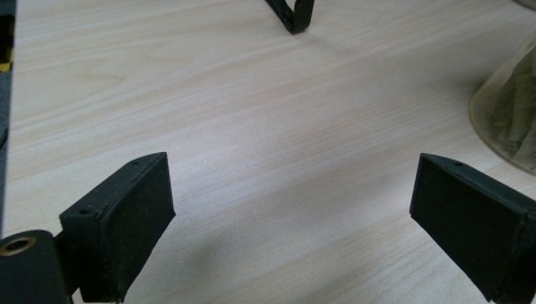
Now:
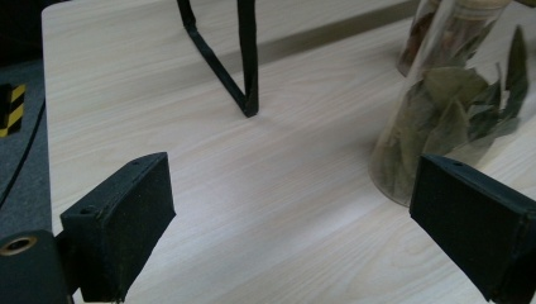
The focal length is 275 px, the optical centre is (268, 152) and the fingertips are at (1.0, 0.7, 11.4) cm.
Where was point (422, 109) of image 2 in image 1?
out of view
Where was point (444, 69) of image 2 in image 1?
out of view
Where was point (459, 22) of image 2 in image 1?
out of view
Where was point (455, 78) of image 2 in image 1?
out of view
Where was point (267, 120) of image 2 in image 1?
[320, 41]
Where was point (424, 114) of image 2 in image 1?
out of view
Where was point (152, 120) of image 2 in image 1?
[160, 28]
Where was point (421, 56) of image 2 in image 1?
out of view
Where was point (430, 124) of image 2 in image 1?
out of view
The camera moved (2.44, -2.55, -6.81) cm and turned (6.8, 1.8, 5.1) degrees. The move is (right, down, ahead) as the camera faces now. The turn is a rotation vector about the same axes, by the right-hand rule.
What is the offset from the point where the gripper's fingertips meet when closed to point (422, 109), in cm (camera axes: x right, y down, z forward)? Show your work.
Match in image 1: out of view, so can't triangulate
Estimated depth: about 15.9 cm
Right of the camera = (x - centre x) * depth / focal length = (422 - 268) * 15.9 / 275 = 8.9 cm
Down from the camera = (y - centre y) * depth / focal length = (109 - 152) * 15.9 / 275 = -2.5 cm
Offset = (right, down, depth) - fingertips = (8.9, -2.5, 15.9) - (1.0, 0.7, 11.4) = (7.9, -3.2, 4.5) cm
Would the fingertips close on that exact spot? no
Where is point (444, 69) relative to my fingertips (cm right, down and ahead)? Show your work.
Match in image 1: out of view, so can't triangulate
Estimated depth: about 14.1 cm
Right of the camera = (x - centre x) * depth / focal length = (444 - 268) * 14.1 / 275 = 9.0 cm
Down from the camera = (y - centre y) * depth / focal length = (69 - 152) * 14.1 / 275 = -4.3 cm
Offset = (right, down, depth) - fingertips = (9.0, -4.3, 14.1) - (1.0, 0.7, 11.4) = (8.0, -5.0, 2.7) cm
Would the fingertips close on that exact spot? no
